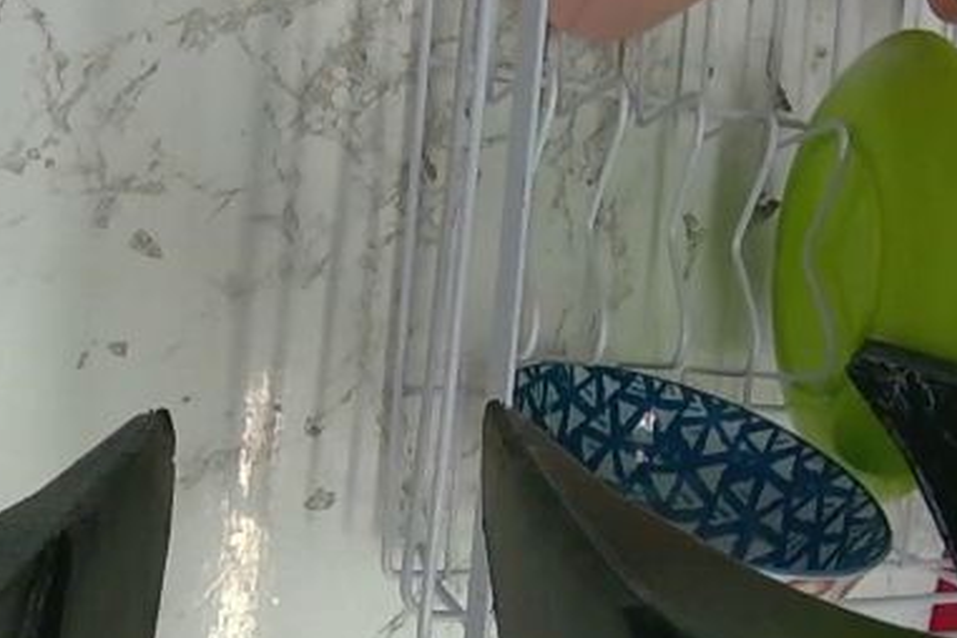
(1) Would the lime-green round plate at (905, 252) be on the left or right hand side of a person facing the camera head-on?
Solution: Left.
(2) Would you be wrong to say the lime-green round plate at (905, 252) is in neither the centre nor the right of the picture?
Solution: Yes.
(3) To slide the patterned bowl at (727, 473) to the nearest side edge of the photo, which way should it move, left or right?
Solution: Right.
